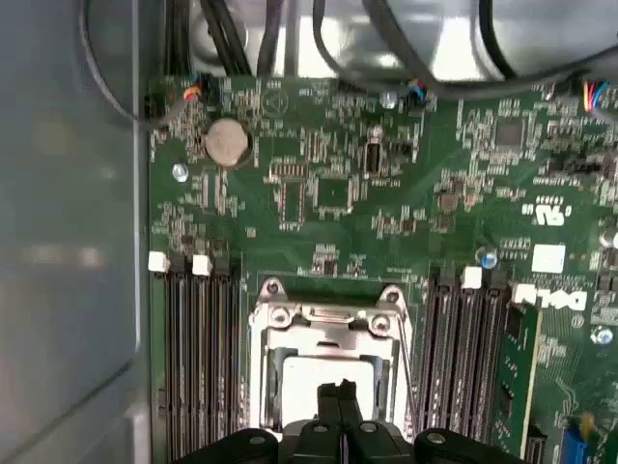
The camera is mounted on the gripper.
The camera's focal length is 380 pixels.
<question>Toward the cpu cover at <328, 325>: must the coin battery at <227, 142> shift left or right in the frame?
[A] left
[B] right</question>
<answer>[B]</answer>
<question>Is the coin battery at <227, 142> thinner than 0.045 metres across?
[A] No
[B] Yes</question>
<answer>[B]</answer>
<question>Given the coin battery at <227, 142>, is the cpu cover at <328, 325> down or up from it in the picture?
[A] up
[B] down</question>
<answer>[B]</answer>
